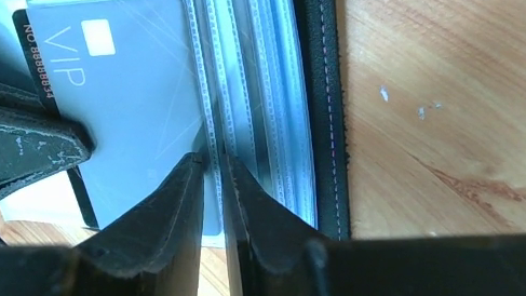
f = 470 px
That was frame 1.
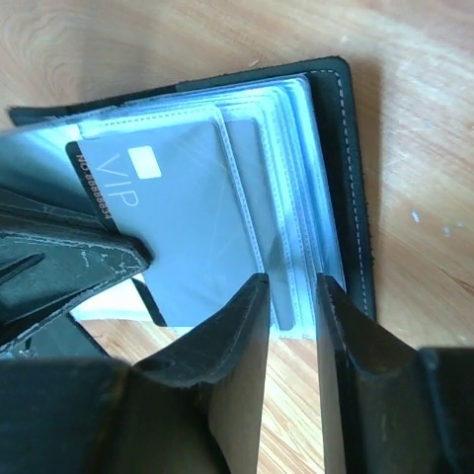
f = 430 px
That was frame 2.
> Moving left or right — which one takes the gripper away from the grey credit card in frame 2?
right
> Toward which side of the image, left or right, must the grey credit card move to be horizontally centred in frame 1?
right
